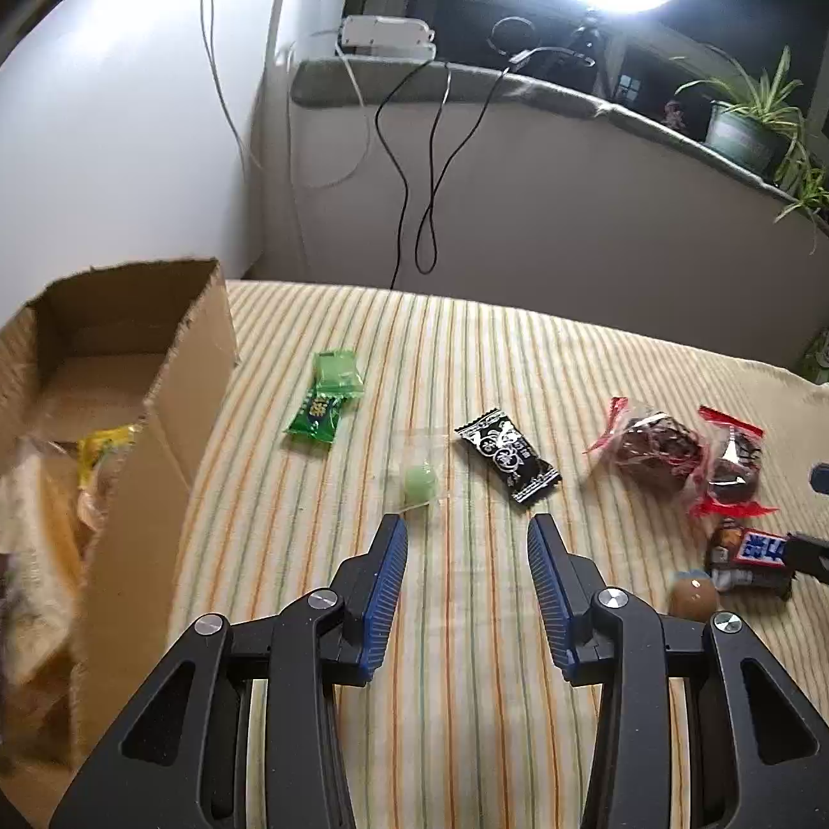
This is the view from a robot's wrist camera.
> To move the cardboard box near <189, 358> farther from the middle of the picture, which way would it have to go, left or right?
Left.
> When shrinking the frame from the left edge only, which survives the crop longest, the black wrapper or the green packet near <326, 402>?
The black wrapper.
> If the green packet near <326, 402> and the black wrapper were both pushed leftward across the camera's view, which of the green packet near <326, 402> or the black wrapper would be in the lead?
The green packet.
